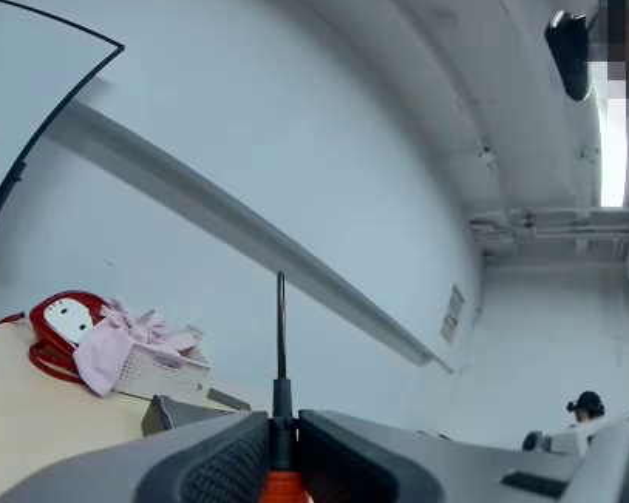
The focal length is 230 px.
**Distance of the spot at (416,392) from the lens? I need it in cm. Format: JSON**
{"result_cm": 197.9}

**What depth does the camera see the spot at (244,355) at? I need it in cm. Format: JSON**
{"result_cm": 105.0}

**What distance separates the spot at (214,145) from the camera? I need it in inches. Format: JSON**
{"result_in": 36.3}

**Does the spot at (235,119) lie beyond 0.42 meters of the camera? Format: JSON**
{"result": true}

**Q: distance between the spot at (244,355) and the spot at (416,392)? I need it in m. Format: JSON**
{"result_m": 1.870}

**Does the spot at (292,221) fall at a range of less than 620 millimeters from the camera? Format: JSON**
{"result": false}

